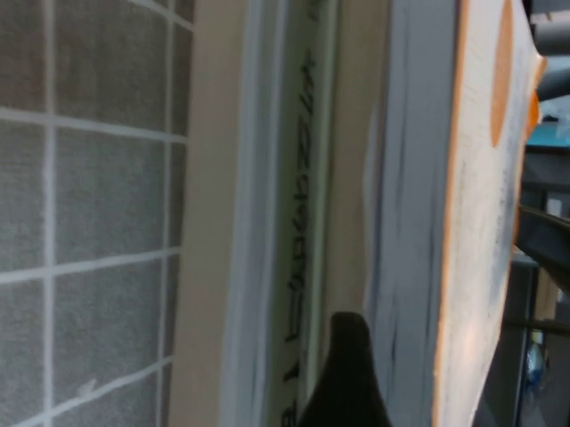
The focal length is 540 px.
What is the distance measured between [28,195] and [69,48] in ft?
0.133

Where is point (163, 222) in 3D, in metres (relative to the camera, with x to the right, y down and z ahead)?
(-0.040, 0.001, 0.184)

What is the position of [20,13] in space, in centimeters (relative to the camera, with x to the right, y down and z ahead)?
(-6.3, -5.0, 13.1)

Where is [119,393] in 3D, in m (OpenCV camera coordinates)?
(-0.051, 0.055, 0.171)

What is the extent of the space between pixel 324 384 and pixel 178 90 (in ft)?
0.429

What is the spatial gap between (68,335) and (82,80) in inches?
2.78

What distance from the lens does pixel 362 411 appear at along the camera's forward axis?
0.247 feet

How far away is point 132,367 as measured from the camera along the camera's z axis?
175 mm

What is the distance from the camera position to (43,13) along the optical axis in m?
0.136

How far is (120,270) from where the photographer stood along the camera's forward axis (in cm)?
16.6

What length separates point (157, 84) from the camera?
175mm

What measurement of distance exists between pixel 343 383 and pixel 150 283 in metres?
0.110

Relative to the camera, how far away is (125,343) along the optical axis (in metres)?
0.171

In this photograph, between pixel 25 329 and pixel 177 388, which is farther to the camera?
pixel 177 388

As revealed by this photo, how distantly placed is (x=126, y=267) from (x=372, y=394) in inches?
4.26

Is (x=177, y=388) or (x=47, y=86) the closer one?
(x=47, y=86)

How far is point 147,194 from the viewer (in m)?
0.174

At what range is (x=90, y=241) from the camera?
0.154 meters

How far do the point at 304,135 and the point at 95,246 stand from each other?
69 millimetres

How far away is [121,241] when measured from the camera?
0.165 metres
